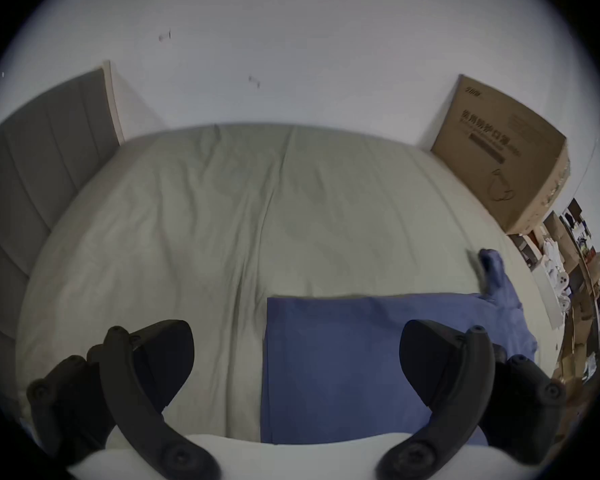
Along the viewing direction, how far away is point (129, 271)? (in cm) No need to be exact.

21 cm, roughly.

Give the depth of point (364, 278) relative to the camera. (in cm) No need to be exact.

Point (364, 278) sits about 26 cm away.

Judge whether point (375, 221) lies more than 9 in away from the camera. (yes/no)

Yes.

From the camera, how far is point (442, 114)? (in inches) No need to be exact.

Depth: 26 in.

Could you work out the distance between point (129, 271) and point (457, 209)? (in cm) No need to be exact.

That's roughly 79 cm.

